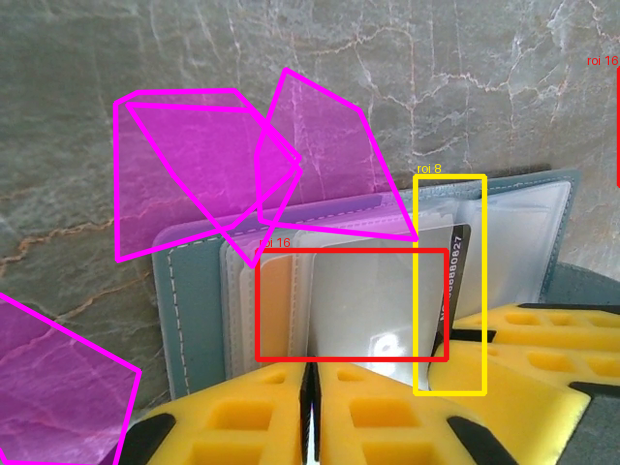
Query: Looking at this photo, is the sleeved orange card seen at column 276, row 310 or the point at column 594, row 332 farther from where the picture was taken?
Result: point at column 594, row 332
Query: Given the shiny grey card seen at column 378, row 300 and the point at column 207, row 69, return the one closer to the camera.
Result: point at column 207, row 69
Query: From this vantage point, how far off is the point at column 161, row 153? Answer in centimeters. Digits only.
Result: 7.1
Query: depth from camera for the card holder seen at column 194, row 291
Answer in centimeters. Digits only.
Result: 7.9
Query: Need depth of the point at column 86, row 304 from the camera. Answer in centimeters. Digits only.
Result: 7.3
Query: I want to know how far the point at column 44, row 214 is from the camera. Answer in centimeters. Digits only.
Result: 6.4
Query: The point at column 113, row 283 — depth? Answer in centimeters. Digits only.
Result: 7.4
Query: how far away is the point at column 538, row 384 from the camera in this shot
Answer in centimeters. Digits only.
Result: 8.8
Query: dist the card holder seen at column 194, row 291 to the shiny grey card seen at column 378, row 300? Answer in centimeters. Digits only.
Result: 4.7
